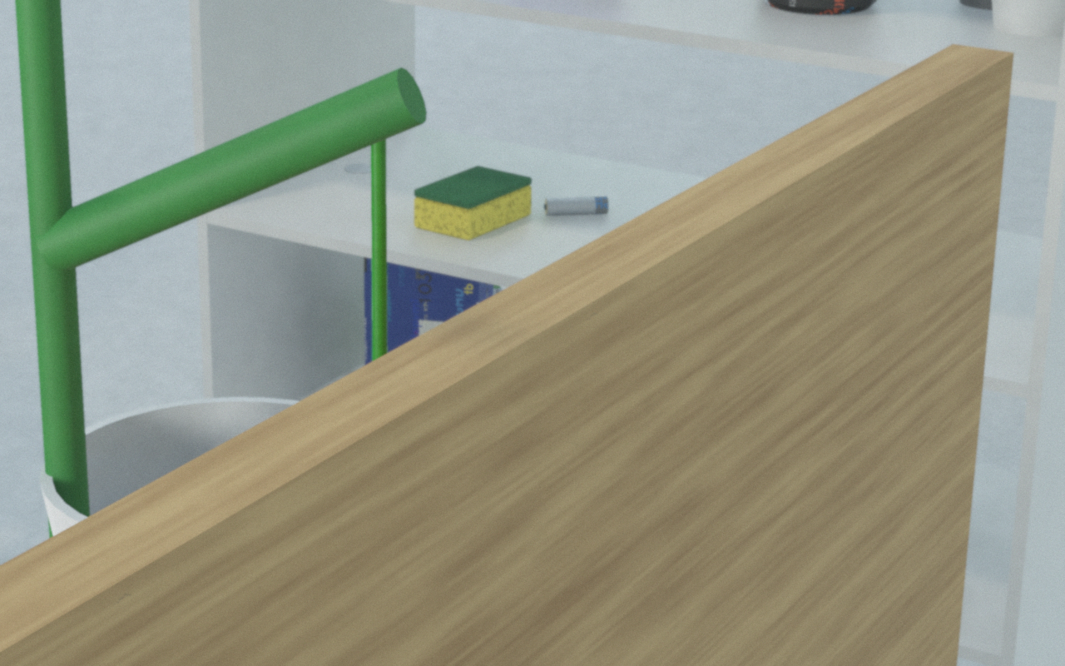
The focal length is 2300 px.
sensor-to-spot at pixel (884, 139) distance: 62.8 centimeters
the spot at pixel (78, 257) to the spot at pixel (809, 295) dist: 18.9 centimeters
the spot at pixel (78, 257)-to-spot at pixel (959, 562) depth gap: 21.6 centimeters
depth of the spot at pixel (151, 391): 309.9 centimeters
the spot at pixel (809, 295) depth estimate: 60.3 centimeters
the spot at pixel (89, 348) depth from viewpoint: 324.5 centimeters
